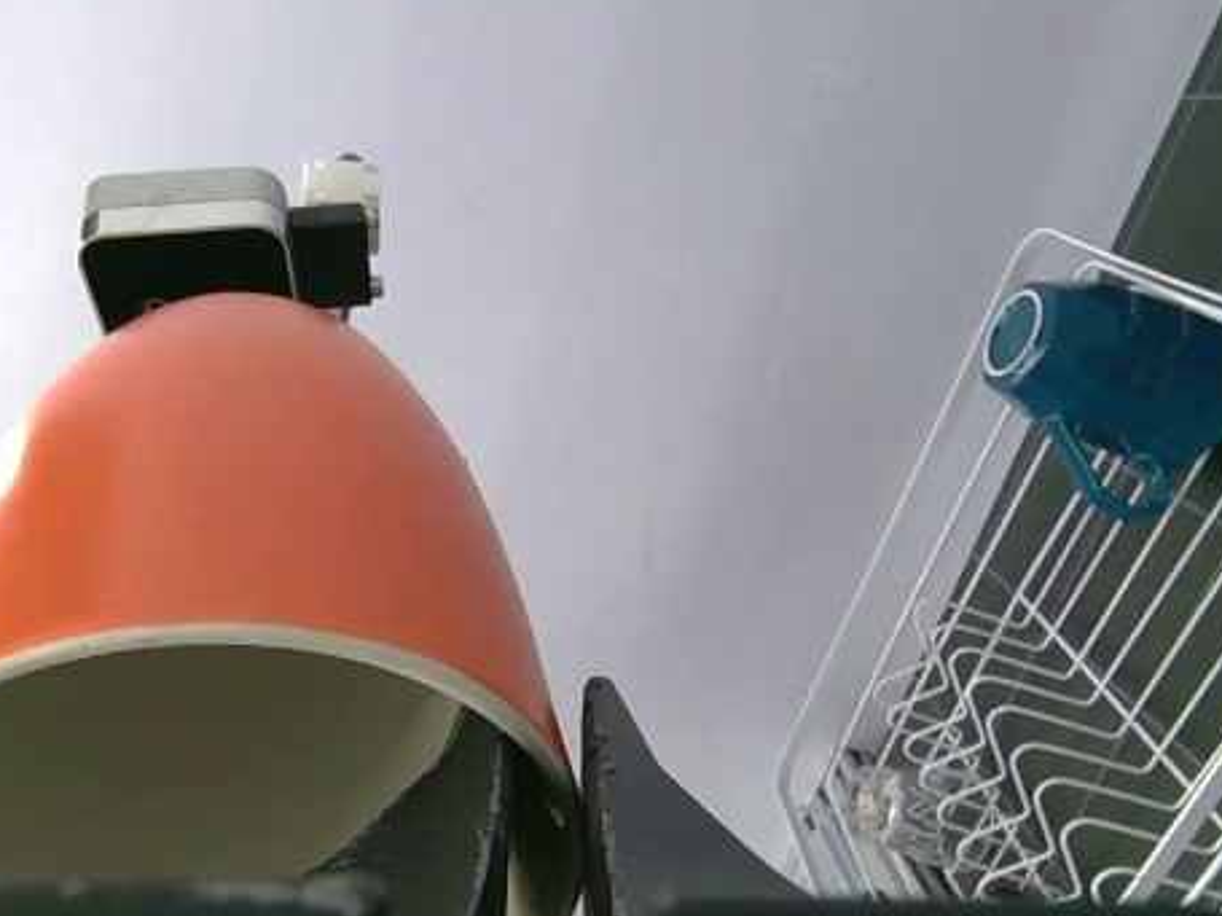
Q1. I'd like to know the width of the smaller blue mug @ 1123,372. A rough figure will do.
A1. 9 cm

Q2. The length of the smaller blue mug @ 1123,372 is what? A rough figure will do.
A2. 12 cm

Q3. Say which is nearer to the lens: the smaller blue mug @ 1123,372 or the orange mug @ 216,605.
A3. the orange mug

Q4. Measure the straight-line distance from the dish rack @ 1070,705 to the orange mug @ 216,605. A rough figure will do.
A4. 63 cm

